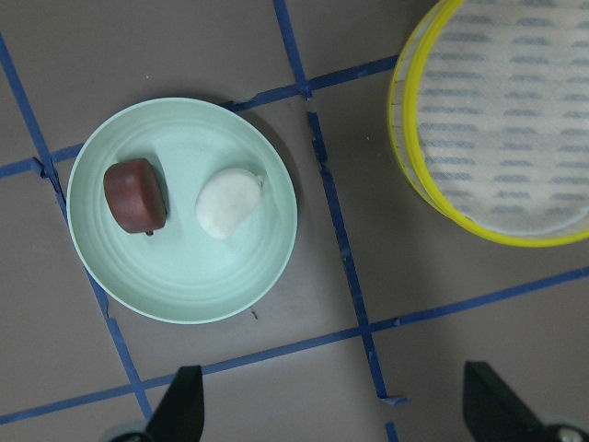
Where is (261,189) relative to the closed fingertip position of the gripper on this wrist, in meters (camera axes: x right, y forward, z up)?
(-0.044, 0.222, 0.087)

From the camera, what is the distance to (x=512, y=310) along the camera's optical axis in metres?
0.423

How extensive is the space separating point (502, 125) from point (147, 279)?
344mm

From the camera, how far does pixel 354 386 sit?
44.1 cm

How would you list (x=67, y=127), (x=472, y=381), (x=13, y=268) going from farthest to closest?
1. (x=13, y=268)
2. (x=67, y=127)
3. (x=472, y=381)

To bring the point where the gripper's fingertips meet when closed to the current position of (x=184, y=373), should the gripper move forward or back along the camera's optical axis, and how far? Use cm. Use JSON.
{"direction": "back", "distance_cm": 2.2}

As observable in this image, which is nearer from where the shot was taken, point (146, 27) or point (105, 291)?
point (146, 27)

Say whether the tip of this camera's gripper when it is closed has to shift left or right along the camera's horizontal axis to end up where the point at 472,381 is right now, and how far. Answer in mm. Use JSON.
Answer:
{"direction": "right", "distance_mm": 45}

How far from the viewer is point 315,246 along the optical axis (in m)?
0.407

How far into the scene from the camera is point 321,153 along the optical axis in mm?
387

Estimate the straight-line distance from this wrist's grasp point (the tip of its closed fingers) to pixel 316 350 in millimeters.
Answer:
281

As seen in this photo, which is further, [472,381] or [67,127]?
[67,127]

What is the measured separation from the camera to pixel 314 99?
0.376 m

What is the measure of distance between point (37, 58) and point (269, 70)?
0.657ft

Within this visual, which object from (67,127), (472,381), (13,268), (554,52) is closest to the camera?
(472,381)

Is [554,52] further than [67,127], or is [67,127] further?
[67,127]

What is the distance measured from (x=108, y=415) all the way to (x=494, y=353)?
405 mm

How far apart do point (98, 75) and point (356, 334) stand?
1.112 feet

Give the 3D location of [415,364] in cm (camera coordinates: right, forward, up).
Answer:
(12.1, 43.6, -14.4)

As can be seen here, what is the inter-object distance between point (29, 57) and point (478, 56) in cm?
37.8

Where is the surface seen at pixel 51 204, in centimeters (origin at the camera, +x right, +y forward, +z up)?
(-22.8, 39.6, 1.7)

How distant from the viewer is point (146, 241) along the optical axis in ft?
1.305

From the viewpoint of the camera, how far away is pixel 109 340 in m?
0.427

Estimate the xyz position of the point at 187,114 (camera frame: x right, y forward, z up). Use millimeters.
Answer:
(-94, 365, 92)

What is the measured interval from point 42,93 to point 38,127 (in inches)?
1.19

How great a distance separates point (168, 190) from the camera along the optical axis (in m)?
0.389

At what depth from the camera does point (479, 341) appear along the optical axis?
16.93 inches
